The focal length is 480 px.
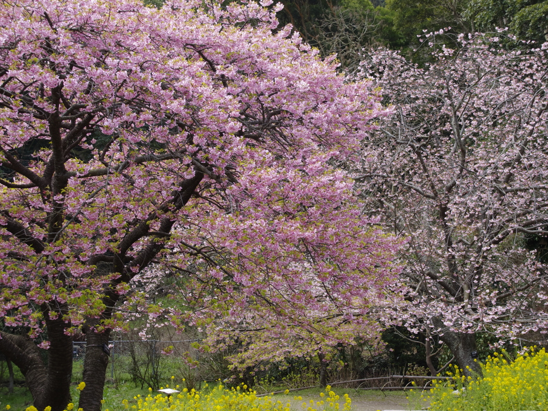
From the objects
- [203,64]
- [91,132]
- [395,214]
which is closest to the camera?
[203,64]

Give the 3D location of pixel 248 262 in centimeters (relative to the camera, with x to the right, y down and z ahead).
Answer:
(-27, 61, 511)

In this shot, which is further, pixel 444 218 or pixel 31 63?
pixel 444 218

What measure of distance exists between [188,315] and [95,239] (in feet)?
5.05

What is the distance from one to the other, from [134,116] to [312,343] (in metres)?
5.73

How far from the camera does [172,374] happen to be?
13290 millimetres

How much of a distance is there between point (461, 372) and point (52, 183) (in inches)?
297

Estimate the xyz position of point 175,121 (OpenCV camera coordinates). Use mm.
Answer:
(-1044, -895, 5115)

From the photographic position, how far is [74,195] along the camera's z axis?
16.9 ft

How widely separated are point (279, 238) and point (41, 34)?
314 centimetres

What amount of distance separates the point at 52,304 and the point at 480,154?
7.94 metres

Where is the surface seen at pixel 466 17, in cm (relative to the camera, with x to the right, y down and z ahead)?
(565, -552, 1395)

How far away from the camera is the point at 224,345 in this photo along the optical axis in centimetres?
1072

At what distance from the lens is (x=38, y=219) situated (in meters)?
5.55

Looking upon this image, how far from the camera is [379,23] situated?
18172mm

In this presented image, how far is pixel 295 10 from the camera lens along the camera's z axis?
1958cm

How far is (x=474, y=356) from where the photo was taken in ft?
28.8

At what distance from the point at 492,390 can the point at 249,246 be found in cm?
311

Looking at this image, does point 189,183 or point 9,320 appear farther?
point 189,183

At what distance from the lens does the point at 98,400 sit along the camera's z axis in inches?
240

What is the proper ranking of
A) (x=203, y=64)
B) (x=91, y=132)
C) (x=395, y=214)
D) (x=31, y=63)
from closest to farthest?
(x=31, y=63)
(x=203, y=64)
(x=91, y=132)
(x=395, y=214)

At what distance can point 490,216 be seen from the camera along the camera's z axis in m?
8.88
